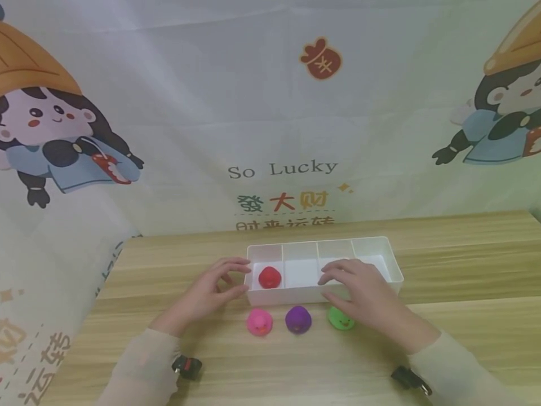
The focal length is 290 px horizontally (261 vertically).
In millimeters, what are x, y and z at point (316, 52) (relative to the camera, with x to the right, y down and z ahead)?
(66, -240, 414)

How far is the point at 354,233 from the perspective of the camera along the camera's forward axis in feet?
2.21

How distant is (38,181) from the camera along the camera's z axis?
0.57m

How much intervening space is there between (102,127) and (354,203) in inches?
20.95

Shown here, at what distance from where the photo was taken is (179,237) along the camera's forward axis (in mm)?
784

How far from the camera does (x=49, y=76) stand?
0.48 m

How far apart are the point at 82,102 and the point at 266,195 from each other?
0.38m

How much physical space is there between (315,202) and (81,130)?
49.0cm

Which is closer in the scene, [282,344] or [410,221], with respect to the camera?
[282,344]

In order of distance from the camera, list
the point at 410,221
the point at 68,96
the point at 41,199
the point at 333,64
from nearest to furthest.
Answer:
the point at 333,64, the point at 68,96, the point at 41,199, the point at 410,221

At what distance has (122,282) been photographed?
0.69 meters

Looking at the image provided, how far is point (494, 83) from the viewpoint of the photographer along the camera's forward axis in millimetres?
438

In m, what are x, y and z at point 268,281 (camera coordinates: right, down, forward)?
(-0.004, 0.174, 0.576)

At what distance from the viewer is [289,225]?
2.408ft

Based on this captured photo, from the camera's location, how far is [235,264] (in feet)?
1.82

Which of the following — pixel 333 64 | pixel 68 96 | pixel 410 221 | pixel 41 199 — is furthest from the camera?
pixel 410 221

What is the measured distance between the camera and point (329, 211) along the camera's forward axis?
0.68 meters

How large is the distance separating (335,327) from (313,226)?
11.45 inches

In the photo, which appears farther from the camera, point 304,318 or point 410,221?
point 410,221

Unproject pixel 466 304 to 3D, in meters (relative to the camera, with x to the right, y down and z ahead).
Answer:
(0.348, 0.200, 0.505)

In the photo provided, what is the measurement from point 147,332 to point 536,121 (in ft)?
2.49

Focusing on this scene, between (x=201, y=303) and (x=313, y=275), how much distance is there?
0.707 ft

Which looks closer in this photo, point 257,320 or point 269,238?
point 257,320
